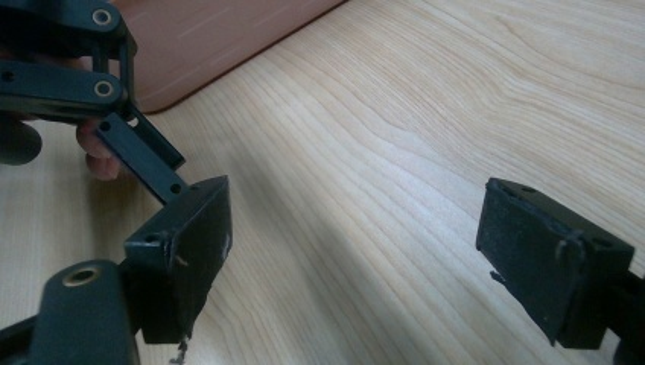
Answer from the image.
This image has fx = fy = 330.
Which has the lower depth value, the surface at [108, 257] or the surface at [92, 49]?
In this photo, of the surface at [108, 257] and the surface at [92, 49], the one closer to the camera is the surface at [92, 49].
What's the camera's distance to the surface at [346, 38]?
In this image, the depth of the surface at [346, 38] is roughly 22.7 centimeters.
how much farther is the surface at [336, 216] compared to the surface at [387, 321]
With the surface at [387, 321] set to zero depth, the surface at [336, 216] sits at 3.0 centimeters.
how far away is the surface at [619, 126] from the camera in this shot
The camera is separated from the surface at [619, 126] by 13.6 centimeters.
